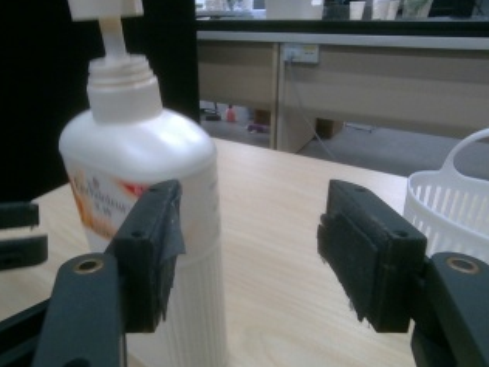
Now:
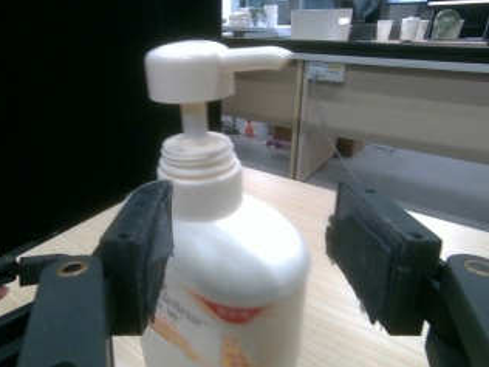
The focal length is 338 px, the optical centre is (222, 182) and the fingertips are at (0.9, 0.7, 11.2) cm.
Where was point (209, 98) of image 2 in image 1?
[118, 12]
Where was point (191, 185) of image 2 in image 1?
[109, 91]
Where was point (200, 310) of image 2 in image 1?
[123, 194]
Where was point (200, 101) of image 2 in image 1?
[112, 16]
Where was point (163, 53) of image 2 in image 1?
out of view
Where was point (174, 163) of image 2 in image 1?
[95, 75]
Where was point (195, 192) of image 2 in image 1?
[113, 98]
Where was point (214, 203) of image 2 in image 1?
[132, 108]
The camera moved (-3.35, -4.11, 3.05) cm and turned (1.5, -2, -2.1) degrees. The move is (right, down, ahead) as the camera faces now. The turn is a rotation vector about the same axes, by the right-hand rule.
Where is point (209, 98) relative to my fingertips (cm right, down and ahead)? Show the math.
Match in image 1: (118, 12)
Lens distortion: small
Without the rotation = (118, 12) rotated by (-1.5, 2, 2.1) degrees = (138, 21)
Disparity in y = 21 - 98 = -77 px
Pixels from centre = 21 - 182 = -161 px
Depth = (focal length × move down - pixels from centre × move ahead) / disparity = (338 × (-4.11) - (-161) × 3.05) / (-77) = (-1389.18 - (-491.05)) / (-77) = -898.13 / (-77) = 11.7 cm
Right of the camera = (x - centre x) × depth / focal length = (209 - 222) × 11.7 / 338 = -0.4 cm
Down from the camera = (y - centre y) × depth / focal length = (98 - 182) × 11.7 / 338 = -2.9 cm
From the fingertips = (right, down, depth) - fingertips = (-0.4, -2.9, 11.7) - (0.9, 0.7, 11.2) = (-1.3, -3.6, 0.5) cm
Would the fingertips close on that exact spot? no
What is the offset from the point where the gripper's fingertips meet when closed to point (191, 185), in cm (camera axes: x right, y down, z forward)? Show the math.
Match in image 1: (109, 91)
Lens distortion: small
Without the rotation = (109, 91) rotated by (-1.5, 2, 2.1) degrees = (126, 98)
Disparity in y = 98 - 185 = -87 px
Pixels from centre = 98 - 182 = -84 px
Depth = (focal length × move down - pixels from centre × move ahead) / disparity = (338 × (-4.11) - (-84) × 3.05) / (-87) = (-1389.18 - (-256.2)) / (-87) = -1132.98 / (-87) = 13.0 cm
Right of the camera = (x - centre x) × depth / focal length = (191 - 222) × 13.0 / 338 = -1.2 cm
Down from the camera = (y - centre y) × depth / focal length = (185 - 182) × 13.0 / 338 = 0.1 cm
From the fingertips = (right, down, depth) - fingertips = (-1.2, 0.1, 13.0) - (0.9, 0.7, 11.2) = (-2.1, -0.6, 1.8) cm
Would the fingertips close on that exact spot? no
